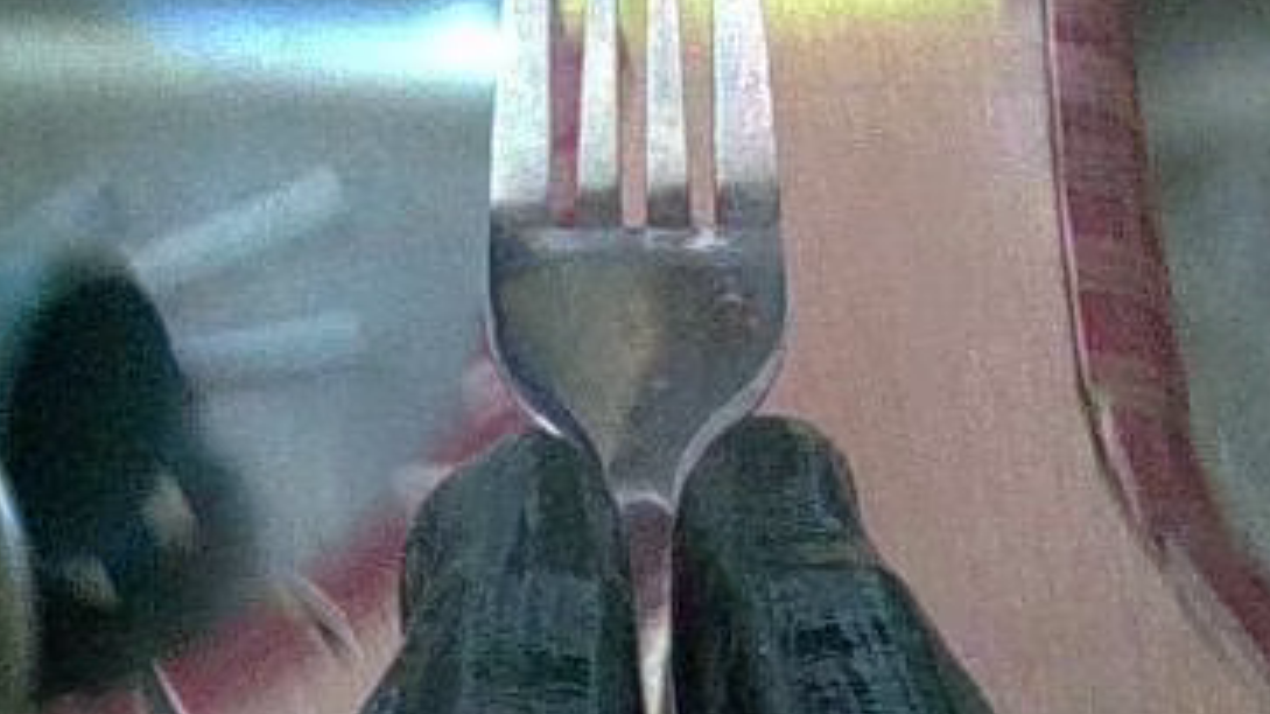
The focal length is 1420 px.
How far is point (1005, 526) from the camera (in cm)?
15.9
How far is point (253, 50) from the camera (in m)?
0.449
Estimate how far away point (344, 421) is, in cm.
38.0
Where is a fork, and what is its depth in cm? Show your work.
Location: (631, 257)
Edges: (491, 341), (781, 341)
Size in the image = 781 - 491 = 290 px
True size: about 2.3 cm
Depth = focal length * true size / size in the image = 1420 * 2.3 / 290 = 11.3 cm
